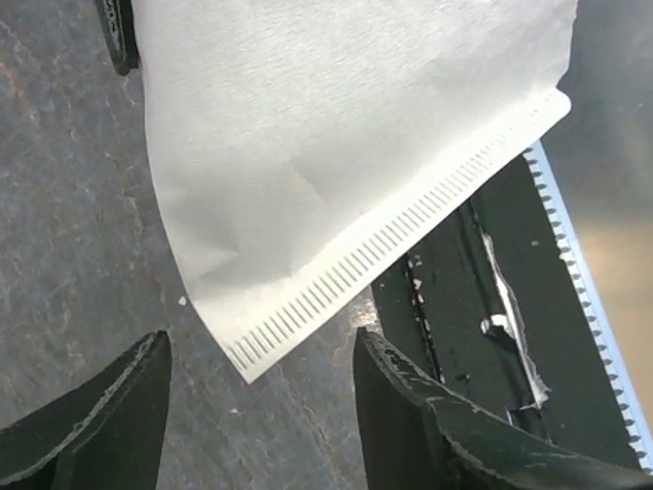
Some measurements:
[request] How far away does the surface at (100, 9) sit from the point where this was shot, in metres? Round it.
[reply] 0.11m.
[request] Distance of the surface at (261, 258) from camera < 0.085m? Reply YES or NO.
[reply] NO.
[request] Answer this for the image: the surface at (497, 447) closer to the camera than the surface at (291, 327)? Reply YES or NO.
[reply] YES.
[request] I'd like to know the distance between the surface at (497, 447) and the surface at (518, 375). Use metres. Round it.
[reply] 0.39m.
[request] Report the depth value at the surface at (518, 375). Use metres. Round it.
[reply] 0.45m.
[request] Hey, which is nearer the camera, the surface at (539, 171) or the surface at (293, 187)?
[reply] The surface at (293, 187).
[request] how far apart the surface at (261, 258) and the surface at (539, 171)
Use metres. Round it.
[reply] 0.42m.
